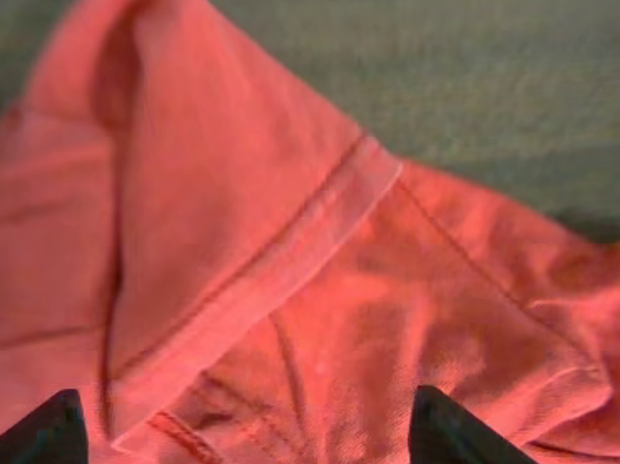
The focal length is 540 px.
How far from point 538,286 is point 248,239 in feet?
0.32

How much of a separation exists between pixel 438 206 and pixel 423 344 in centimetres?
4.5

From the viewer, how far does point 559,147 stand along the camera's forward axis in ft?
0.64

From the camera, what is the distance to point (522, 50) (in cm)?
19.7

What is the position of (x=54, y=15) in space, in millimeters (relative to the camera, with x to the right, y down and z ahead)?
(-87, -74, 175)

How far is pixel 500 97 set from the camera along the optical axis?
193 mm

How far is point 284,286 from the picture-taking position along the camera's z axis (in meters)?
0.15

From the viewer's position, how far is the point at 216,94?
14.9cm

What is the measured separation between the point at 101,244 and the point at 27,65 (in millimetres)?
73

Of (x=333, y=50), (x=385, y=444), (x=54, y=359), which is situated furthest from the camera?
(x=333, y=50)

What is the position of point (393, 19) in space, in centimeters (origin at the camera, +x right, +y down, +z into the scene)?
(2.9, -7.4, 19.2)

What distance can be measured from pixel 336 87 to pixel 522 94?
0.212ft

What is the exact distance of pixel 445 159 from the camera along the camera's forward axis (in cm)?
18.8

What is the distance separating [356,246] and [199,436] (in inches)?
2.94

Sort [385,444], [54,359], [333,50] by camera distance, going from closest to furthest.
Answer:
[54,359] → [385,444] → [333,50]

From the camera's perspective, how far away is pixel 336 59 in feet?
0.61

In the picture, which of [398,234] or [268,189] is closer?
[268,189]

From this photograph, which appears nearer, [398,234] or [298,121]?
[298,121]

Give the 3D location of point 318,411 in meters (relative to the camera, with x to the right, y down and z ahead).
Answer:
(0.002, 0.053, 0.162)

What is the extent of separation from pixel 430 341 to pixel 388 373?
0.02 meters

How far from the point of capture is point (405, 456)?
16.1 centimetres

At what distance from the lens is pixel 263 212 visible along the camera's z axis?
14.6 cm
